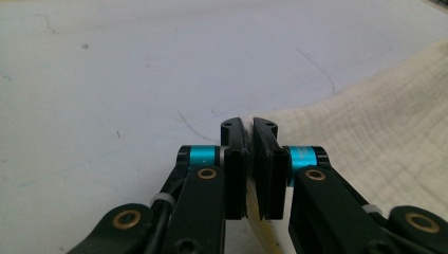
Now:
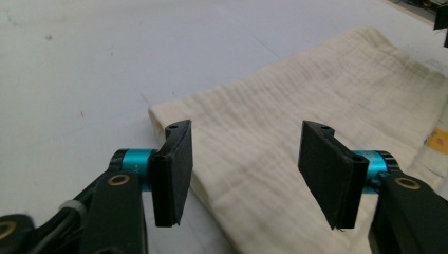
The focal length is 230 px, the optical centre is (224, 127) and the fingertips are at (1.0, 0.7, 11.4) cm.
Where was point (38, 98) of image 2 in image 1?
[74, 114]
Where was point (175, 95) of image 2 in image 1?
[215, 115]
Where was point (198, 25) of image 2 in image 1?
[235, 34]
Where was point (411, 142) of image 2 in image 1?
out of view
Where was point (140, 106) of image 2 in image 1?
[178, 126]
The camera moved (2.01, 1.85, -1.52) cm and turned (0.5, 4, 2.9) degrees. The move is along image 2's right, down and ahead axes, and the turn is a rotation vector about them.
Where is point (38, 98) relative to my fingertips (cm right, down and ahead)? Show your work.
In image 1: (74, 114)
Lens distortion: small
Corrected for the turn = (74, 114) rotated by (-0.5, -4, -2.9) degrees = (50, 124)
Shift in y = 124 - 98 = 26 px
Pixels from centre = 124 - 127 = -3 px
Depth = (focal length × move down - pixels from centre × move ahead) / shift = (230 × 1.85 - (-3) × (-1.52)) / 26 = (425.5 - 4.56) / 26 = 420.94 / 26 = 16.2 cm
Right of the camera = (x - centre x) × depth / focal length = (38 - 224) × 16.2 / 230 = -13.1 cm
Down from the camera = (y - centre y) × depth / focal length = (98 - 127) × 16.2 / 230 = -2.0 cm
From the fingertips = (right, down, depth) - fingertips = (-13.1, -2.0, 16.2) - (1.0, 0.7, 11.4) = (-14.1, -2.7, 4.8) cm
Between the fingers? no
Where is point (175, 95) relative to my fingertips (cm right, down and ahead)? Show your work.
In image 1: (215, 115)
Lens distortion: small
Corrected for the turn = (215, 115) rotated by (-0.5, -4, -2.9) degrees = (198, 118)
Shift in x = 198 - 175 = 23 px
Pixels from centre = 198 - 224 = -26 px
Depth = (focal length × move right - pixels from centre × move ahead) / shift = (230 × 2.01 - (-26) × (-1.52)) / 23 = (462.3 - 39.52) / 23 = 422.78 / 23 = 18.4 cm
Right of the camera = (x - centre x) × depth / focal length = (175 - 224) × 18.4 / 230 = -3.9 cm
Down from the camera = (y - centre y) × depth / focal length = (95 - 127) × 18.4 / 230 = -2.6 cm
From the fingertips = (right, down, depth) - fingertips = (-3.9, -2.6, 18.4) - (1.0, 0.7, 11.4) = (-4.9, -3.3, 7.0) cm
Between the fingers? no
